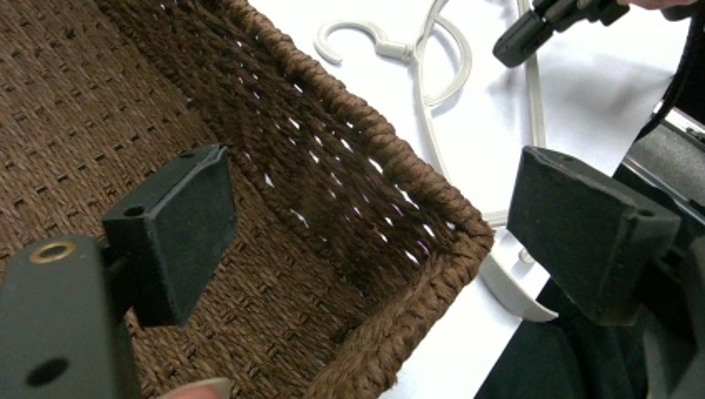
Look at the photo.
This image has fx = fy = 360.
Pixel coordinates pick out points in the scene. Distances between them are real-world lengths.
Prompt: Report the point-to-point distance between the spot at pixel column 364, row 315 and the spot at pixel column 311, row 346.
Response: 0.033m

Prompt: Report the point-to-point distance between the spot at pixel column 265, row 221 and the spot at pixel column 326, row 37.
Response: 0.181m

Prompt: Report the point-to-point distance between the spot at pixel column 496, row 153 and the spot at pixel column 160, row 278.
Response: 0.267m

